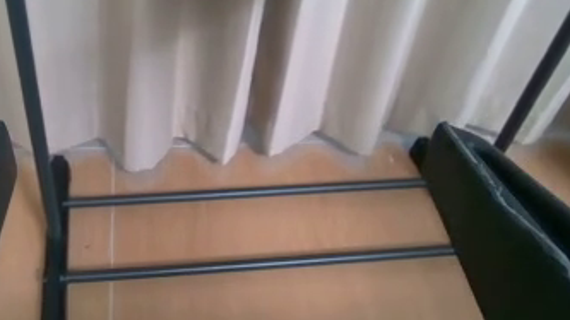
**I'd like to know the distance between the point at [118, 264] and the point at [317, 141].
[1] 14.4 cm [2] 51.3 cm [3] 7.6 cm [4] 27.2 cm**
[2]

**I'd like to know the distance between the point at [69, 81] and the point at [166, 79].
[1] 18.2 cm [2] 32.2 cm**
[1]

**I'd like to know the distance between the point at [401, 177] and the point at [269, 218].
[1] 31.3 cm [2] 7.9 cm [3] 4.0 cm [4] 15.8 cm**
[1]

